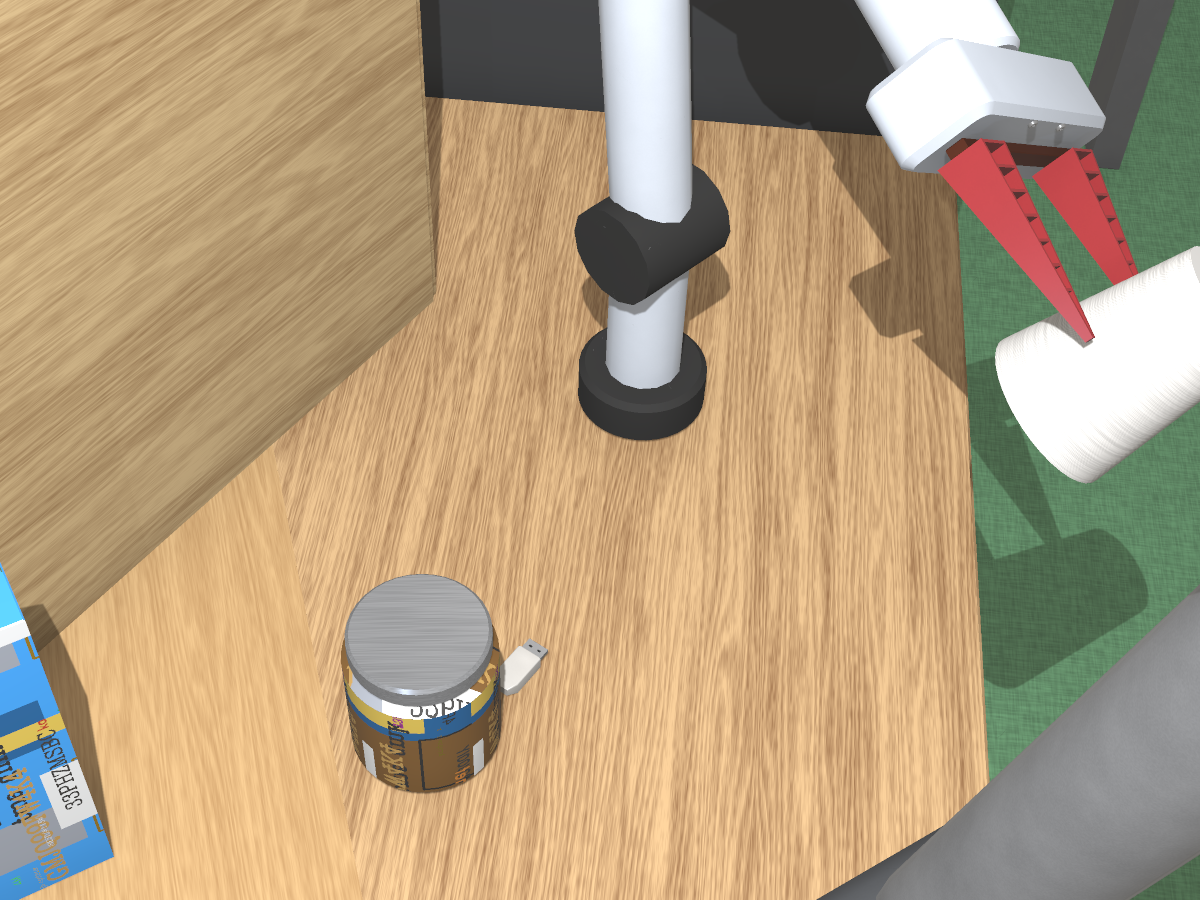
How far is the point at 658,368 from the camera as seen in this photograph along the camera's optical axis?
3.720 ft

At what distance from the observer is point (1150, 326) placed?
0.789 m

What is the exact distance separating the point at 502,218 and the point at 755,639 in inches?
16.43

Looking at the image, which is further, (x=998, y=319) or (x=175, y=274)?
(x=998, y=319)

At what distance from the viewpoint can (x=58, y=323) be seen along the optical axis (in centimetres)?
91.6

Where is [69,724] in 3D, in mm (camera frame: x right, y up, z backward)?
(-308, -159, -1005)

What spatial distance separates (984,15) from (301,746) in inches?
21.58

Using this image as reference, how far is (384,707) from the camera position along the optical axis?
92.0 cm

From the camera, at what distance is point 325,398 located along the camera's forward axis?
118.0 cm

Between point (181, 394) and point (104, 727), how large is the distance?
0.201 meters

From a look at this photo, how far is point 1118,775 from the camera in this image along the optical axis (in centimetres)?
50.3

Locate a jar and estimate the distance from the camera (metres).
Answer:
[422, 682], 0.910 metres

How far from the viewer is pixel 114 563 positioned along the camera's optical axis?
3.480 feet

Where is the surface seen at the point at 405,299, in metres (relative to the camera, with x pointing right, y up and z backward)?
(-0.136, 0.105, -1.210)

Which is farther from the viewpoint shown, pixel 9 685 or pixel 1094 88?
pixel 1094 88

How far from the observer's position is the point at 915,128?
0.799 meters

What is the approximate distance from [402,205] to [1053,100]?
0.465 m

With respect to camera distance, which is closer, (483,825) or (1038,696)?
(483,825)
